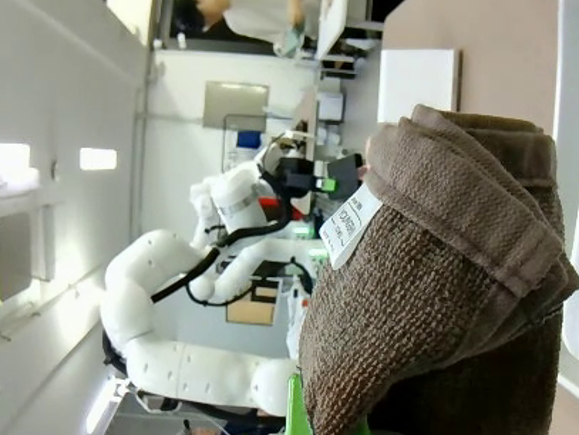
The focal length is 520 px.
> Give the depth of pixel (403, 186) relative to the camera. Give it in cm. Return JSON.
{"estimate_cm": 11.6}
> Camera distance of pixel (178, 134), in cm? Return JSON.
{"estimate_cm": 559.5}
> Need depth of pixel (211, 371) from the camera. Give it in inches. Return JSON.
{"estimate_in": 36.2}
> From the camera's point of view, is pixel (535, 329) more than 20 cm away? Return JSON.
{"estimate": false}
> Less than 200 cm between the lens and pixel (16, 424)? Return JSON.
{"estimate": false}
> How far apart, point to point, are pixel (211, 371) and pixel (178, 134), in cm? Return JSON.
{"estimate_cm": 494.6}
